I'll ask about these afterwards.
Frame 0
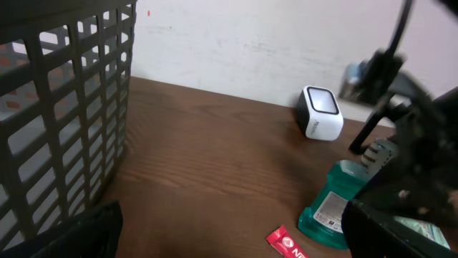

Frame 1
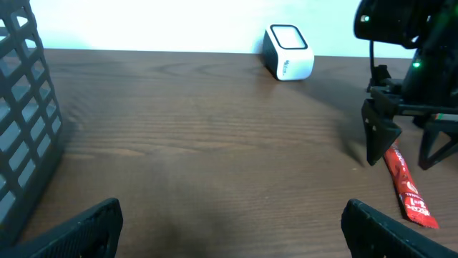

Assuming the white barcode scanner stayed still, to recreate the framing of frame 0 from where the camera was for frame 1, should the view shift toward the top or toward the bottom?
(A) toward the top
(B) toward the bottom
A
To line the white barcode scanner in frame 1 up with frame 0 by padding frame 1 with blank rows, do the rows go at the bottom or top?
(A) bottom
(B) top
B
